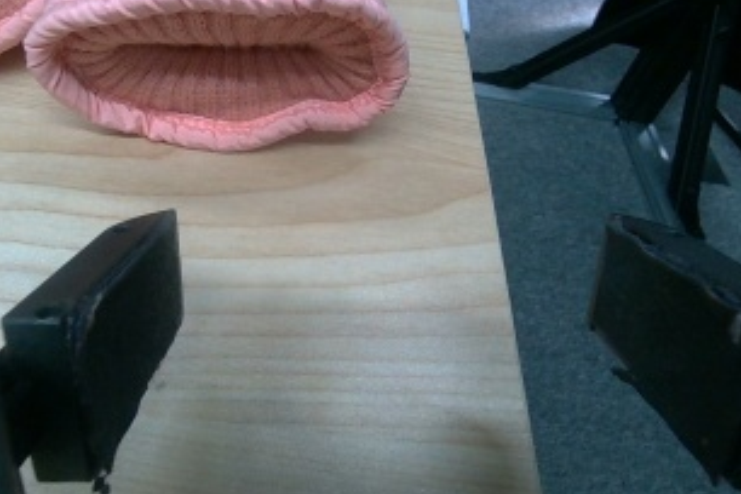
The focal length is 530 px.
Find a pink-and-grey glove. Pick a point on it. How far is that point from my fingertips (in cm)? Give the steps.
Where the fingertips would meet: at (374, 248), depth ≈ 11.2 cm
Pink-and-grey glove: at (214, 39), depth ≈ 13.6 cm
Forward = object depth - fingertip depth = 13.6 - 11.2 = 2.4 cm
Right of the fingertips ≈ -4.0 cm
Down from the fingertips ≈ -5.2 cm
Distance = √(forward² + right² + down²) = √(2.4² + (-4.0)² + (-5.2)²) = 7.0 cm
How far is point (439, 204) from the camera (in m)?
0.157
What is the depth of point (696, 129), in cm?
101.3
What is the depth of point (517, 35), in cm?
138.9
